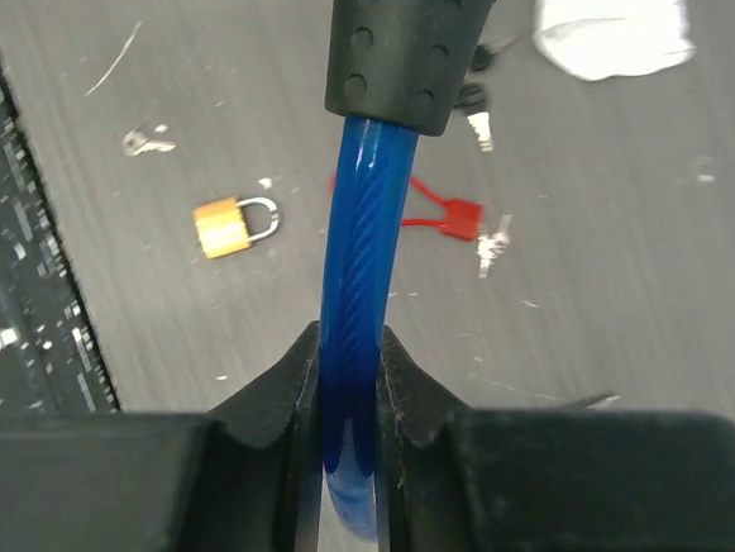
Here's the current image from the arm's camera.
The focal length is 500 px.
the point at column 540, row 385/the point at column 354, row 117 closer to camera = The point at column 354, row 117.
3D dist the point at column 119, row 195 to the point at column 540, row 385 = 43.2 centimeters.
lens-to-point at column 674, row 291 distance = 48.4 centimeters.
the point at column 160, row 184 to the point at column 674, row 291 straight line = 49.9 centimeters.
